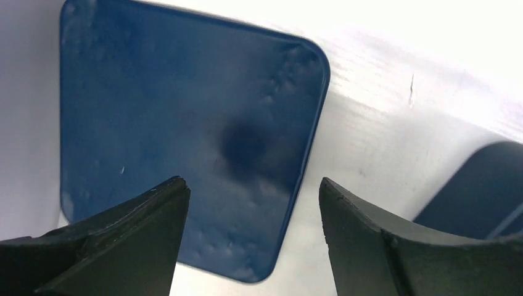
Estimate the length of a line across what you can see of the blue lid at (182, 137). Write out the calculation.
True span ≈ 19.5 cm
Edges: (61, 108), (305, 168)
Apparent span = √((305 - 61)² + (168 - 108)²) = 251 px
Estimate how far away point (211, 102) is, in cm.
18.6
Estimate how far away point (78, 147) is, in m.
0.213
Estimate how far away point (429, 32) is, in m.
0.154
